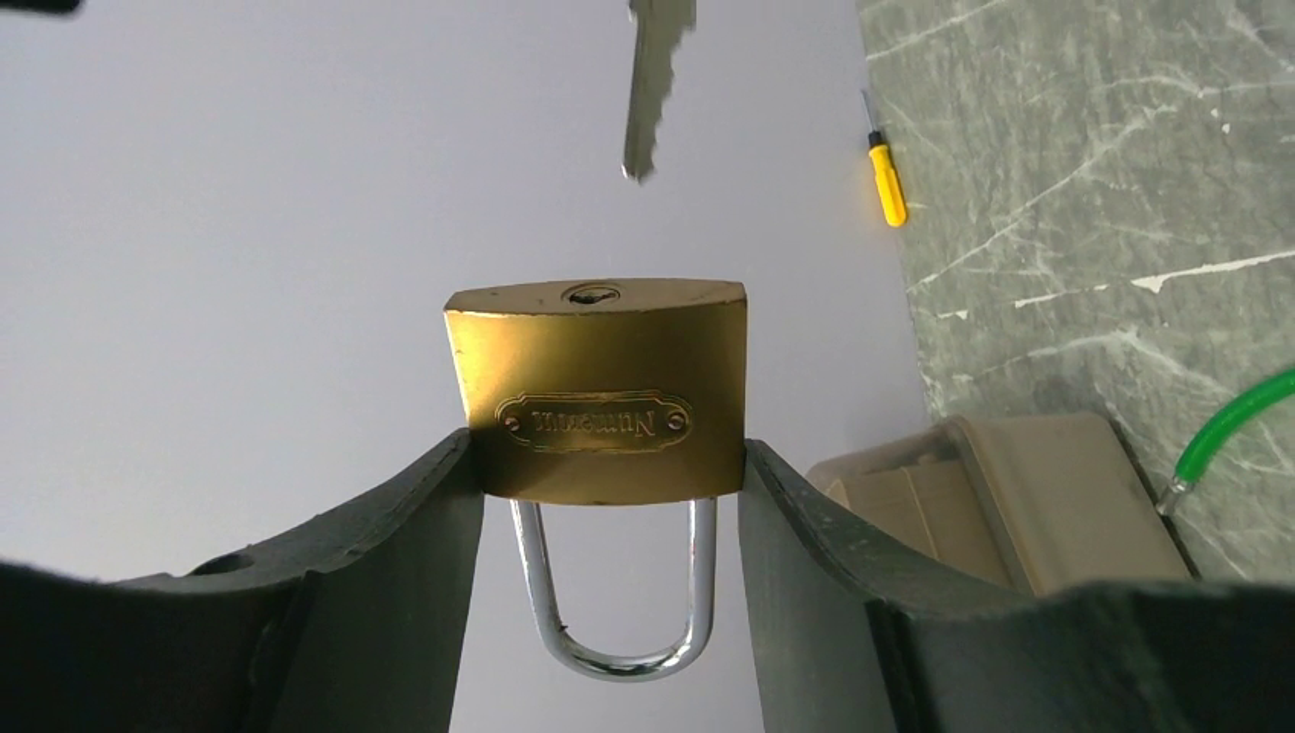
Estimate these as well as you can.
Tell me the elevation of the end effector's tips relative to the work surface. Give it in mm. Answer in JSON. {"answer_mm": 343}
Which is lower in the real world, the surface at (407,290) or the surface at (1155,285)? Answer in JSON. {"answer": "surface at (1155,285)"}
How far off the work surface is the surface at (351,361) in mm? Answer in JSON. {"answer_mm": 550}
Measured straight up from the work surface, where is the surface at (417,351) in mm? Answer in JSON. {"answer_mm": 490}
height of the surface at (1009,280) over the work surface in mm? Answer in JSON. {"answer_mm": 0}
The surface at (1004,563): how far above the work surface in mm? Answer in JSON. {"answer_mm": 114}
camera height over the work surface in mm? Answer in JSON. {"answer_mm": 350}
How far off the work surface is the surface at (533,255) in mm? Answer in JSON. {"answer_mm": 368}
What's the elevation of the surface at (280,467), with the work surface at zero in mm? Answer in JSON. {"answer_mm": 628}
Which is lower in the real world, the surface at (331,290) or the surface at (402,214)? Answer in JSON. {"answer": "surface at (402,214)"}
